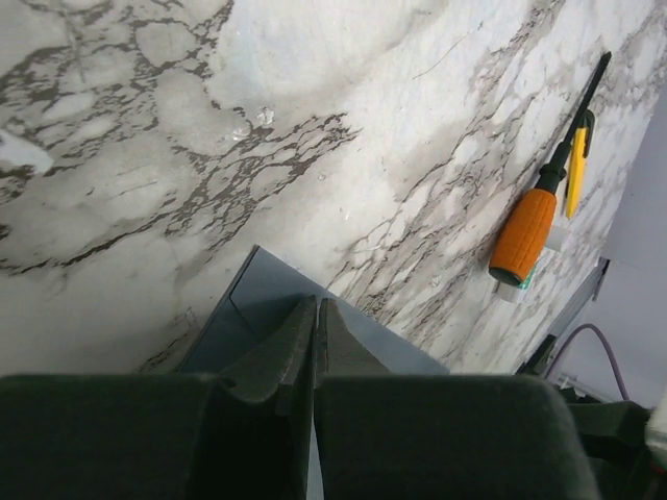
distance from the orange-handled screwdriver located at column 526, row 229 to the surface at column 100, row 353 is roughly 24cm
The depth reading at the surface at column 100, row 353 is 10cm.
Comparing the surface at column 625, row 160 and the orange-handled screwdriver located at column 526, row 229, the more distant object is the surface at column 625, row 160.
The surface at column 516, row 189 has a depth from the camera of 27cm.
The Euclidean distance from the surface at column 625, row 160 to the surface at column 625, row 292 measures 29cm.
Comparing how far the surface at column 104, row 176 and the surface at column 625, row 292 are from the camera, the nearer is the surface at column 104, row 176.
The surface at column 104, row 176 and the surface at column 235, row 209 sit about 3cm from each other.
